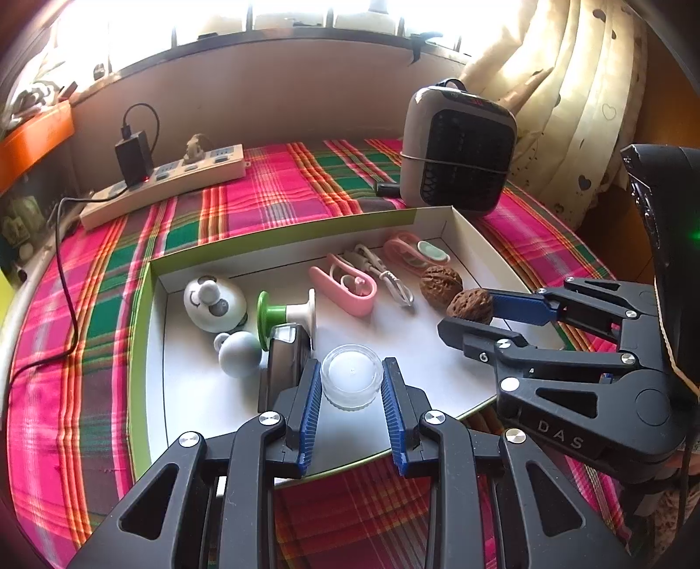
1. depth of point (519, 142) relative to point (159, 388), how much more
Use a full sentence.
The depth of point (519, 142) exceeds that of point (159, 388) by 12.5 in.
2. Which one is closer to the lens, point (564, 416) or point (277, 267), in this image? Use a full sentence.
Between point (564, 416) and point (277, 267), the one that comes first in depth is point (564, 416).
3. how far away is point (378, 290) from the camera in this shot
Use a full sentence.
The photo places point (378, 290) at a depth of 7.3 in.
